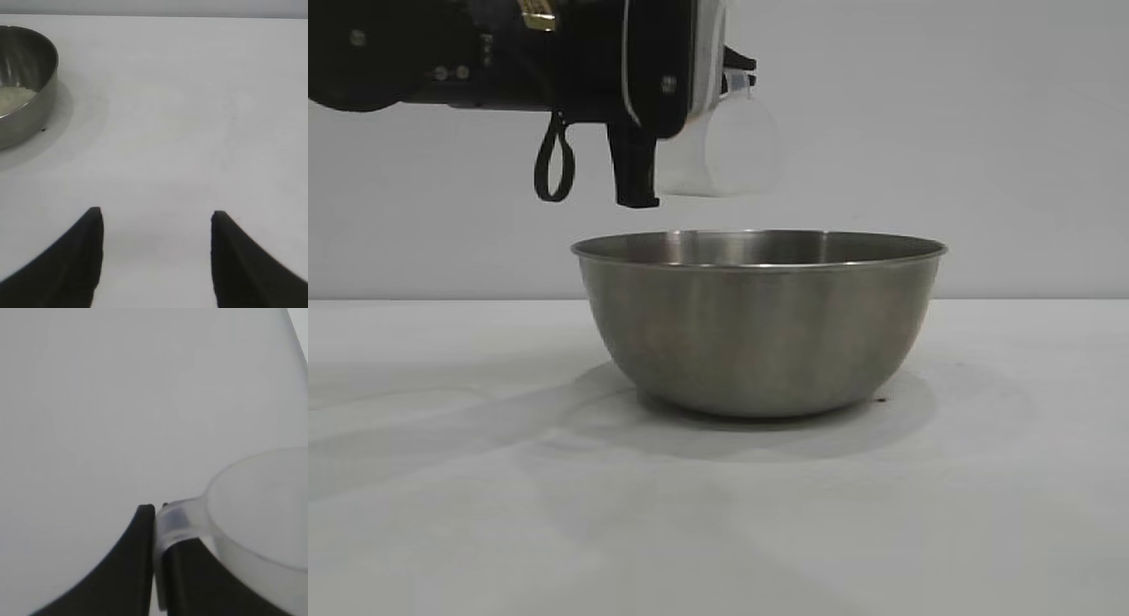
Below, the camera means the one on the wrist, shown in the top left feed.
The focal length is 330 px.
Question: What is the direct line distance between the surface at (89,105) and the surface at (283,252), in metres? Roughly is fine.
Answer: About 0.32 m

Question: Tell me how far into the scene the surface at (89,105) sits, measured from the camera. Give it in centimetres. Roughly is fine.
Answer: About 49 cm

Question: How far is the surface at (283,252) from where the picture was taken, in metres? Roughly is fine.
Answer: About 0.34 m

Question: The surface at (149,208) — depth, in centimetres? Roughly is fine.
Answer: About 38 cm

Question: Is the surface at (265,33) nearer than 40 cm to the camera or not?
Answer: No

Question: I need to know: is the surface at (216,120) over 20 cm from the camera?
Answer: Yes

